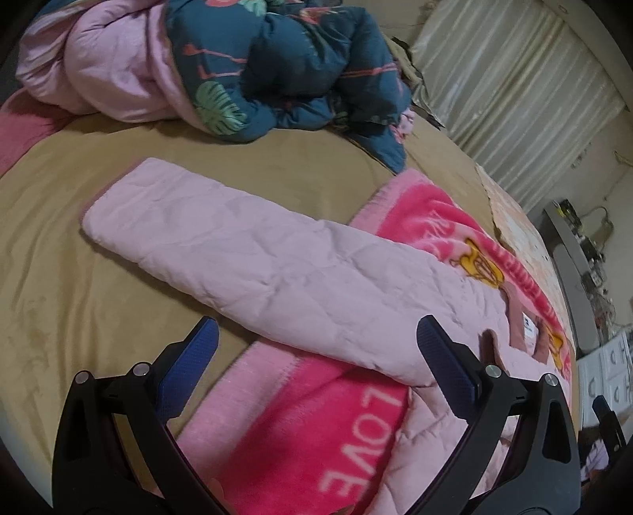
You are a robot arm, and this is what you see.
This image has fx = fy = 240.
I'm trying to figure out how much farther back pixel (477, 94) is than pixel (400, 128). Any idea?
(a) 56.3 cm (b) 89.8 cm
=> b
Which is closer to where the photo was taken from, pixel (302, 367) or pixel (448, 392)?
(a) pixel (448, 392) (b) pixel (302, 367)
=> a
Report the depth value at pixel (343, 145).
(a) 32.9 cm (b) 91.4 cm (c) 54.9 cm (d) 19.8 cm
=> c
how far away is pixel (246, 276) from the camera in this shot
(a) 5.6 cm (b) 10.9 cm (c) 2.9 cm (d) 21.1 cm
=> d
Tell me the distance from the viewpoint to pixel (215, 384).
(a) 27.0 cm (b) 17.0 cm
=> b
